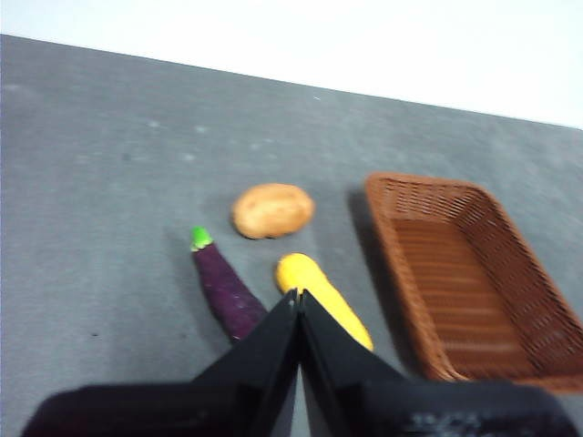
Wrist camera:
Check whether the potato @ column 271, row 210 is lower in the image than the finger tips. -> Nope
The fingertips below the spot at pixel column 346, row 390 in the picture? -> Nope
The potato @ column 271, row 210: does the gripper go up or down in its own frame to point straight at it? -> down
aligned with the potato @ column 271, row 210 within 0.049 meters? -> Nope
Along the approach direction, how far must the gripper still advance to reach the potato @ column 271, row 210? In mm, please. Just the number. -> 310
